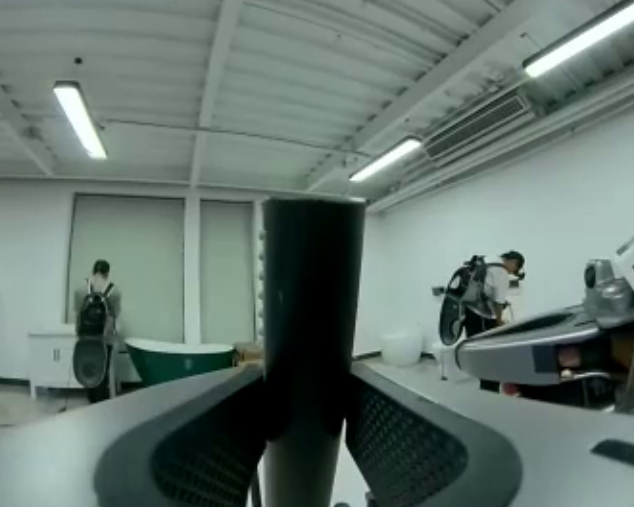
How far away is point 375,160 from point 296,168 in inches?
47.96

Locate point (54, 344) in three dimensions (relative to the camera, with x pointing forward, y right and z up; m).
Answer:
(2.366, -2.733, -1.050)

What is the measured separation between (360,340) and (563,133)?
382.6 centimetres

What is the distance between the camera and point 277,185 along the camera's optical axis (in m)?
4.05

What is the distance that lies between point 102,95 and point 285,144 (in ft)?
6.40

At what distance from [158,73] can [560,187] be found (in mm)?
3891

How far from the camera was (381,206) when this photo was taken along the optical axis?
4469 mm

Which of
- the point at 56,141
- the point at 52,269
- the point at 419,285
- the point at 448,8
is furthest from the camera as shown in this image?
the point at 419,285

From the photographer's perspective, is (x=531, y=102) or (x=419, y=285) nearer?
(x=531, y=102)

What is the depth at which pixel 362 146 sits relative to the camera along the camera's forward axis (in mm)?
2992

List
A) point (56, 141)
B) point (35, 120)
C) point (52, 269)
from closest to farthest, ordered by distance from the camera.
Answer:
point (35, 120)
point (56, 141)
point (52, 269)

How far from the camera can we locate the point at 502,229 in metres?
3.13

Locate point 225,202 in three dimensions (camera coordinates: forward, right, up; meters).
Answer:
(4.004, -1.316, 0.723)

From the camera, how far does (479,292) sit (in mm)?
2279

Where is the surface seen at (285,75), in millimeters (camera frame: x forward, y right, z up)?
(2044, -242, 1415)

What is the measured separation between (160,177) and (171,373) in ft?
7.87

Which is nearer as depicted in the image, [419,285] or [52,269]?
[52,269]

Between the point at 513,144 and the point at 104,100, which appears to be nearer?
the point at 104,100

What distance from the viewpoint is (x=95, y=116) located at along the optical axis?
2.09 meters

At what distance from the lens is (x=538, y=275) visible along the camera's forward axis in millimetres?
2765

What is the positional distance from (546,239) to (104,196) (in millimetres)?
5323

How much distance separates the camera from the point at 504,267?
2.20m

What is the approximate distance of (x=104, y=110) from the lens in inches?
80.94
